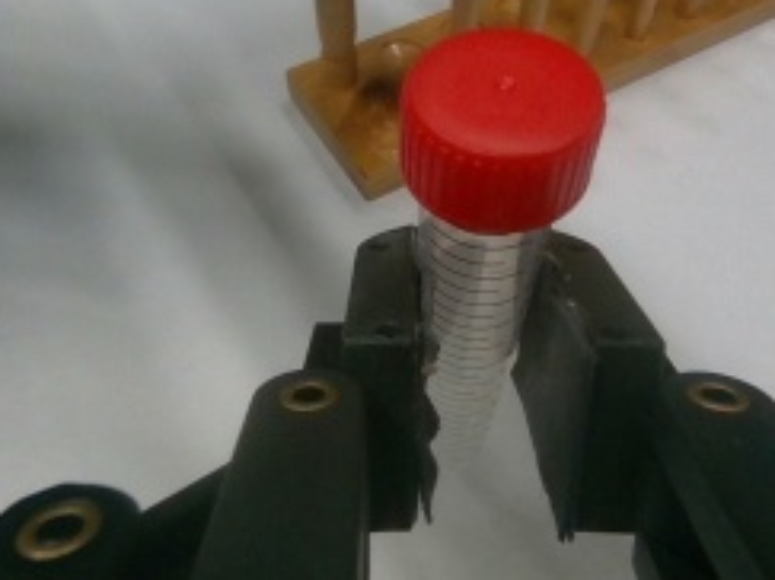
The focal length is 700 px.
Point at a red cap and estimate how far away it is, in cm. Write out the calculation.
Position in the image: (502, 97)
Edge pixels: (502, 30), (502, 231)
Span in pixels = 231 − 30 = 201 px
Physical span ≈ 1.7 cm
Distance from the camera = focal length × physical span / span in pixels = 700 × 1.7 / 201 = 5.9 cm
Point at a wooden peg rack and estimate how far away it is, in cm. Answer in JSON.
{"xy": [642, 4], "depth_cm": 27.6}
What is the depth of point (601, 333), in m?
0.074
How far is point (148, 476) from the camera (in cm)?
19.6
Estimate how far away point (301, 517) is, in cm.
5.4
